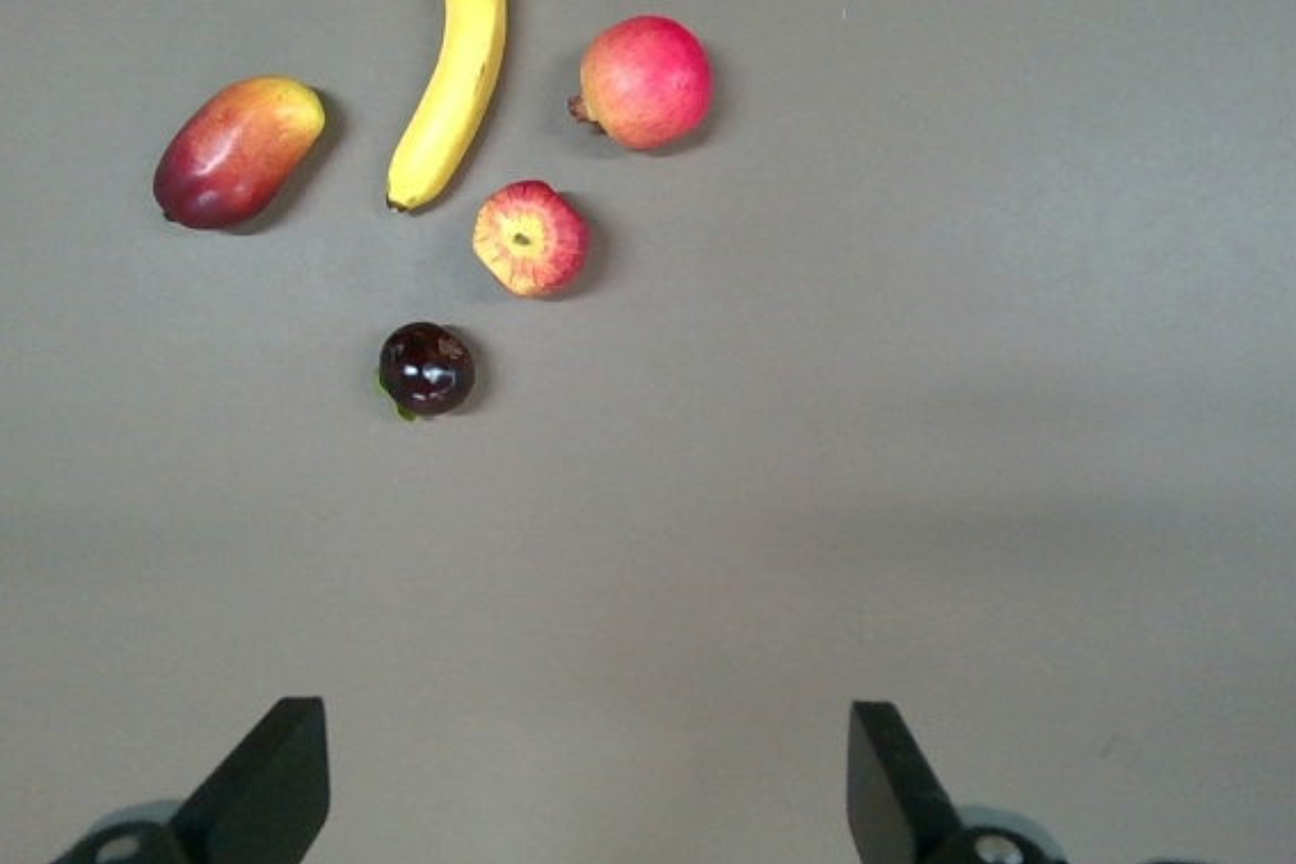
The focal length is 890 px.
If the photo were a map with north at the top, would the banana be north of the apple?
yes
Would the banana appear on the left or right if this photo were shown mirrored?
right
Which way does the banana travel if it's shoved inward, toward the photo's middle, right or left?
right
